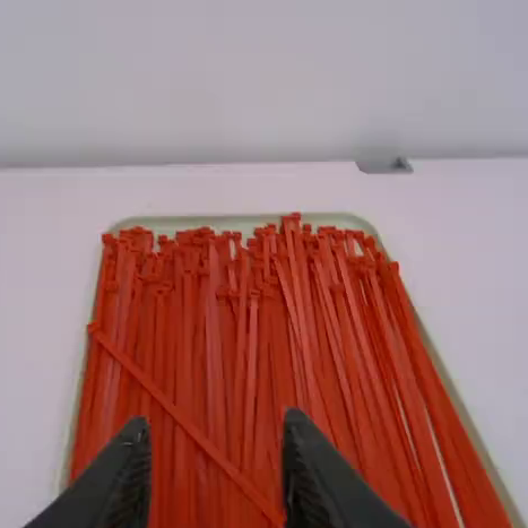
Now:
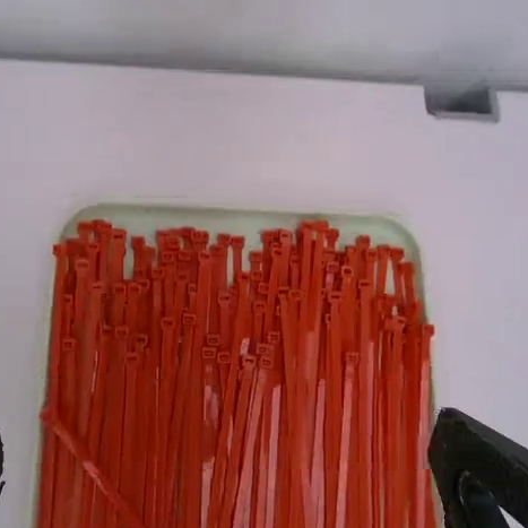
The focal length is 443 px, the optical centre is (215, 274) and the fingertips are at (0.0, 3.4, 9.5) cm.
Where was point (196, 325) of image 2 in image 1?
[209, 276]
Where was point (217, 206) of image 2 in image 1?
[219, 214]
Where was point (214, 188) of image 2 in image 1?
[216, 212]
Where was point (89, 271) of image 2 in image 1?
[128, 245]
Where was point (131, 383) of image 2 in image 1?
[160, 307]
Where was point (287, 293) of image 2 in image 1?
[278, 256]
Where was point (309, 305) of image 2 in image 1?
[296, 262]
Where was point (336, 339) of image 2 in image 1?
[322, 278]
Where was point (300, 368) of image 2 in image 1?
[296, 296]
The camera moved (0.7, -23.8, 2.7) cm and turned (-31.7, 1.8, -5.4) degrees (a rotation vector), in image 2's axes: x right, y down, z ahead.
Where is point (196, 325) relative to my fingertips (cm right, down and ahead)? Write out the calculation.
Match in image 1: (209, 276)
Lens distortion: small
Corrected for the turn = (209, 276) rotated by (31.7, -1.8, 5.4) degrees = (205, 2)
Shift in y = 2 - 325 = -323 px
Pixels from centre = 2 - 274 = -272 px
Depth = (focal length × move down - pixels from centre × move ahead) / shift = (443 × (-23.8) - (-272) × 2.7) / (-323) = (-10543.4 - (-734.4)) / (-323) = -9809 / (-323) = 30.4 cm
Right of the camera = (x - centre x) × depth / focal length = (196 - 215) × 30.4 / 443 = -1.3 cm
Down from the camera = (y - centre y) × depth / focal length = (325 - 274) × 30.4 / 443 = 3.5 cm
Offset = (right, down, depth) - fingertips = (-1.3, 3.5, 30.4) - (0.0, 3.4, 9.5) = (-1.3, 0.1, 20.9) cm
Between the fingers? no
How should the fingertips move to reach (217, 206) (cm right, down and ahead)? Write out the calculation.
Match in image 1: (219, 214)
Lens distortion: small
Corrected for the turn = (219, 214) rotated by (31.7, -1.8, 5.4) degrees = (225, -89)
Shift in y = -89 - 206 = -295 px
Pixels from centre = -89 - 274 = -363 px
Depth = (focal length × move down - pixels from centre × move ahead) / shift = (443 × (-23.8) - (-363) × 2.7) / (-295) = (-10543.4 - (-980.1)) / (-295) = -9563.3 / (-295) = 32.4 cm
Right of the camera = (x - centre x) × depth / focal length = (217 - 215) × 32.4 / 443 = 0.1 cm
Down from the camera = (y - centre y) × depth / focal length = (206 - 274) × 32.4 / 443 = -5.0 cm
Offset = (right, down, depth) - fingertips = (0.1, -5.0, 32.4) - (0.0, 3.4, 9.5) = (0.1, -8.4, 22.9) cm
Between the fingers? no
